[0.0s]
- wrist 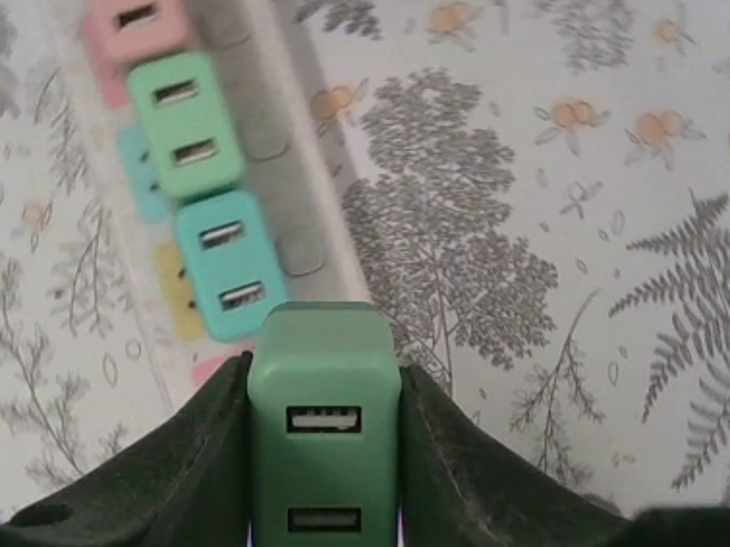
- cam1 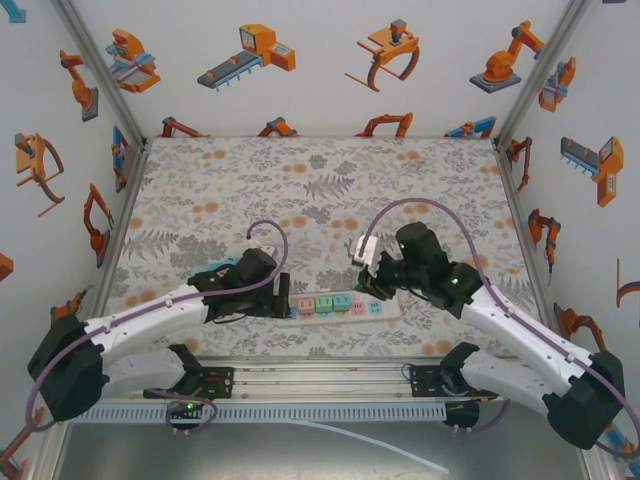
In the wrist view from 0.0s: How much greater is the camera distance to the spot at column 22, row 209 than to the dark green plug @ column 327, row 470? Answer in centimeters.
Approximately 15.3 centimetres.

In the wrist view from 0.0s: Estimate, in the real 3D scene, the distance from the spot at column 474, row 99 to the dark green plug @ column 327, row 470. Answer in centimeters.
That's roughly 21.2 centimetres.

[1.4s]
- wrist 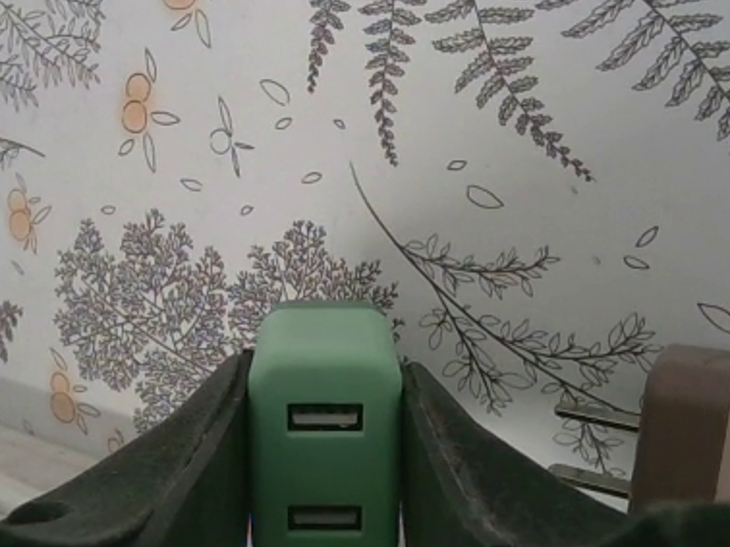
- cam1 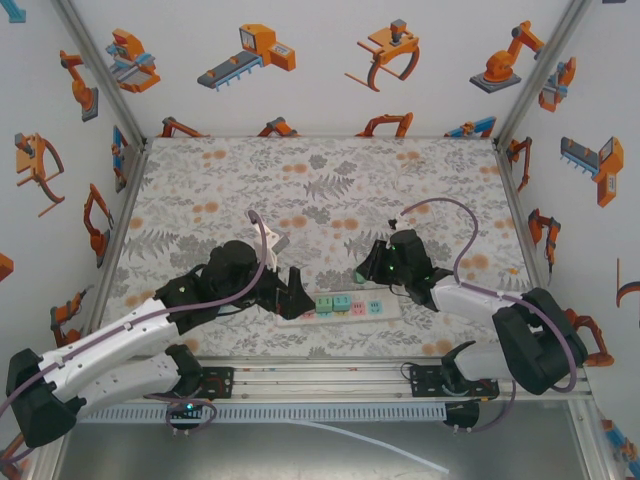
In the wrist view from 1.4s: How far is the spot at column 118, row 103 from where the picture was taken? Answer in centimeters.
I'd say 21.3 centimetres.

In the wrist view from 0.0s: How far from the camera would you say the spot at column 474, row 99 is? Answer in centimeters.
About 30.5 centimetres from the camera.

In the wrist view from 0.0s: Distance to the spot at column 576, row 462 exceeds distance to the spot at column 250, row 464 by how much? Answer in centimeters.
Around 18.6 centimetres deeper.

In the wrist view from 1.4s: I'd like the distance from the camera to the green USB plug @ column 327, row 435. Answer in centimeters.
Somewhere near 12.4 centimetres.

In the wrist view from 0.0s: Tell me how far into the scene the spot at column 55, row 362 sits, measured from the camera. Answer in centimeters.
Roughly 27.5 centimetres.

